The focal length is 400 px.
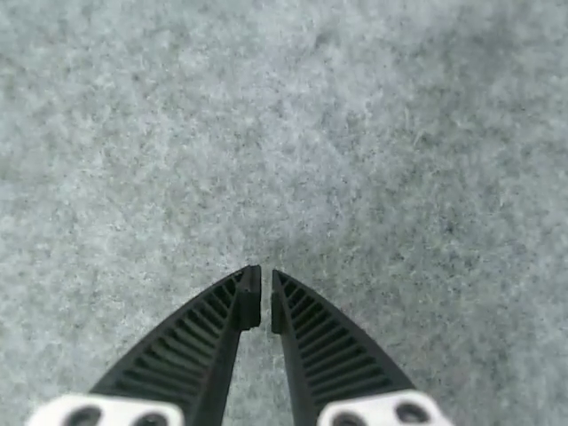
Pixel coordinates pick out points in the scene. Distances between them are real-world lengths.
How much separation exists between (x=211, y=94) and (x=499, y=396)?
0.471ft

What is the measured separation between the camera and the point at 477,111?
0.470ft

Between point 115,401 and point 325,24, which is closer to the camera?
point 115,401

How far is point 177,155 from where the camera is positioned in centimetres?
14.4

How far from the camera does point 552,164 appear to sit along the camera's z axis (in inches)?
5.54

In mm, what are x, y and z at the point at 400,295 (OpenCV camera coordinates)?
(37, 28, 137)

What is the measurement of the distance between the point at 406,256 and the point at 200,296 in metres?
0.071

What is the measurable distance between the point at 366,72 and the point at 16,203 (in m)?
0.134

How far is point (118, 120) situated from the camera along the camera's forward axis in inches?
5.75

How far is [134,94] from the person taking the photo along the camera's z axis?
147 millimetres

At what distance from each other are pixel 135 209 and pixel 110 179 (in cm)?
1.4

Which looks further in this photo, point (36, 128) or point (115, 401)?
point (36, 128)

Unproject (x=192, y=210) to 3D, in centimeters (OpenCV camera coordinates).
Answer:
(-3.6, -0.1, 14.2)

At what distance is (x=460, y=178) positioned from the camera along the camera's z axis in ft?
0.462

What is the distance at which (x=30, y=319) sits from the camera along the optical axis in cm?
13.9

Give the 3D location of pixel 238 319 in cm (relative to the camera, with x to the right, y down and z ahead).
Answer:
(-1.5, 3.0, 11.4)

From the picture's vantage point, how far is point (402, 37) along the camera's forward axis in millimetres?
146

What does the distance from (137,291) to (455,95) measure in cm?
13.2

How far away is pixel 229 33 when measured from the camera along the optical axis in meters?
0.148

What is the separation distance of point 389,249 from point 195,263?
6.8 centimetres
